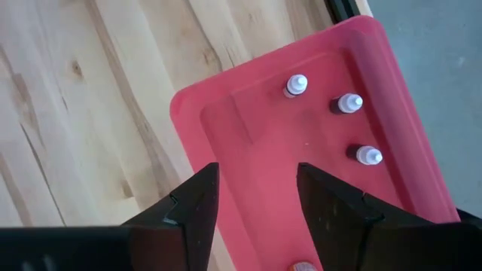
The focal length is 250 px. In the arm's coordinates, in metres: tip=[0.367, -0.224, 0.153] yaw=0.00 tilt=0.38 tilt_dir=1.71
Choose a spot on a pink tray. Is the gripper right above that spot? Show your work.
Pink tray: pixel (248, 143)
Spot straight below the gripper: (257, 153)
Offset right in the image: about -0.010 m
Offset up in the image: about 0.011 m
Image right, in the arm's axes = (cos(yaw), sin(yaw)) = (cos(0.00), sin(0.00)) = (1.000, 0.000)
Image up, in the arm's axes = (-sin(yaw), cos(yaw)) = (0.000, 1.000)
Move = offset right * image right + offset up * image up = -0.010 * (1.000, 0.000) + 0.011 * (0.000, 1.000) = (-0.010, 0.011) m
Target = tip + move = (0.367, -0.224) + (-0.010, 0.011) = (0.357, -0.213) m
Distance to move = sqrt((-0.010)^2 + 0.011^2) = 0.015 m
Lined up (within 0.02 m)? 0.015 < 0.02, so yes
